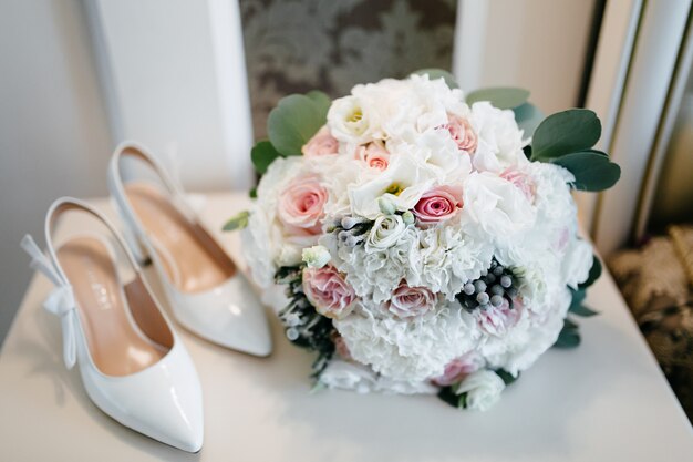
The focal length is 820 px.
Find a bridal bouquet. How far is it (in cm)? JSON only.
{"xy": [426, 233], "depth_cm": 50.4}
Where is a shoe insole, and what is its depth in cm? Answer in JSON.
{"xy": [111, 310], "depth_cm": 65.7}
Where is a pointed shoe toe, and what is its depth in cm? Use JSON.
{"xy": [155, 400], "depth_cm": 55.2}
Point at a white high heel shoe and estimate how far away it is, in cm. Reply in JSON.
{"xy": [120, 335], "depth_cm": 63.9}
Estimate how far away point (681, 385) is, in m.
0.648
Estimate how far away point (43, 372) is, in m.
0.607
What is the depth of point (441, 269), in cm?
50.0
